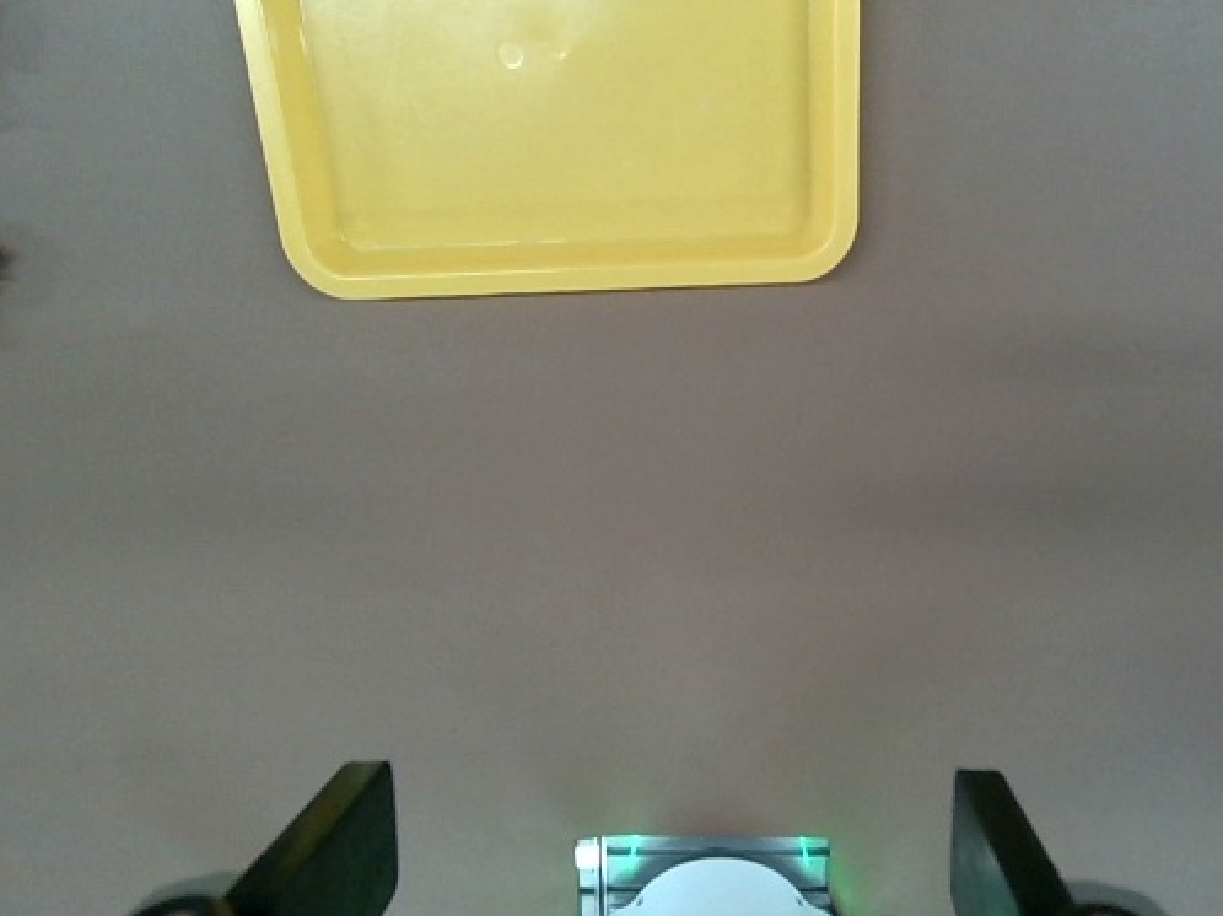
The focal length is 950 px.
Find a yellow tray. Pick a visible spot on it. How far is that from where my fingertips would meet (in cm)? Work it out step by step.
Where the fingertips would meet: pixel (682, 787), depth ~ 16.4 cm
Yellow tray: pixel (546, 69), depth ~ 54.5 cm
Ahead = object depth - fingertip depth = 54.5 - 16.4 = 38.1 cm
Right of the fingertips ~ -10.4 cm
Down from the fingertips ~ -27.3 cm
Distance = sqrt(ahead**2 + right**2 + down**2) = sqrt(38.1**2 + (-10.4)**2 + (-27.3)**2) = 48.0 cm
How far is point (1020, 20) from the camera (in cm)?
54.1
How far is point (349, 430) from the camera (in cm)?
61.4
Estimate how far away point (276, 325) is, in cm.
59.0
